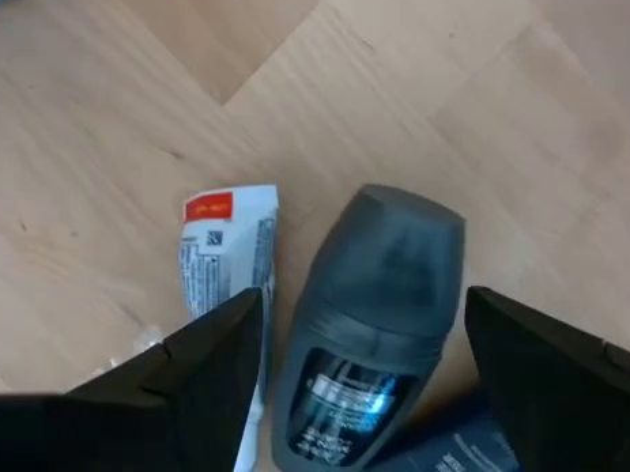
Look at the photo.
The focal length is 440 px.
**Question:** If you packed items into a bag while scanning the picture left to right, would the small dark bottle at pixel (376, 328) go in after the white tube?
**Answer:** yes

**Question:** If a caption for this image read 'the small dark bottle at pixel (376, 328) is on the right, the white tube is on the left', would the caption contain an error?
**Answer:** no

